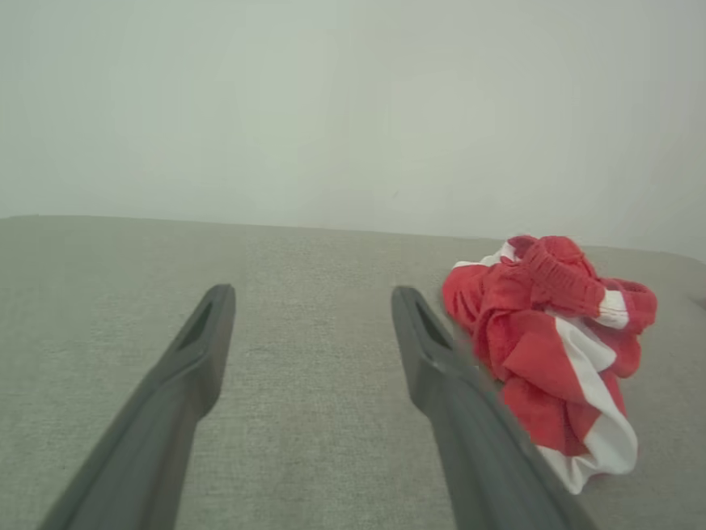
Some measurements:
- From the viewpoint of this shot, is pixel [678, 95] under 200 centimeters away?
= Yes
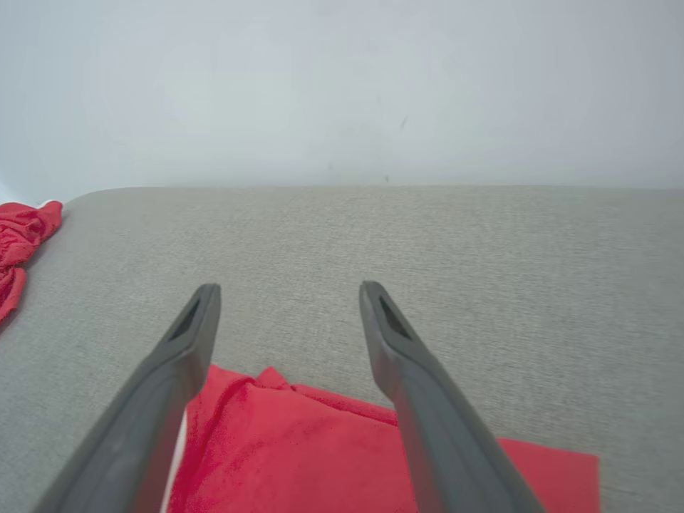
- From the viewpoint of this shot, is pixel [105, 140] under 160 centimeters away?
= Yes
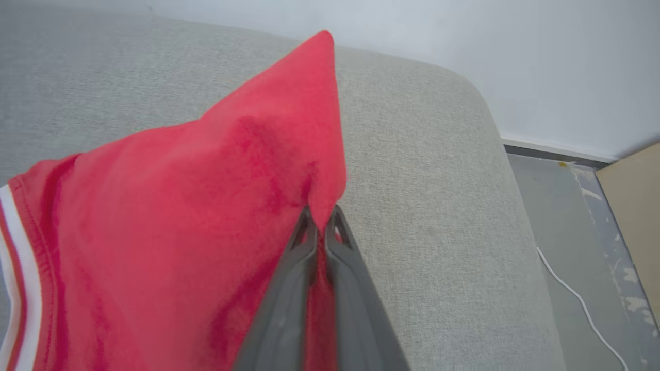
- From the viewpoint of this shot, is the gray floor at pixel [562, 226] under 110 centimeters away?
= Yes
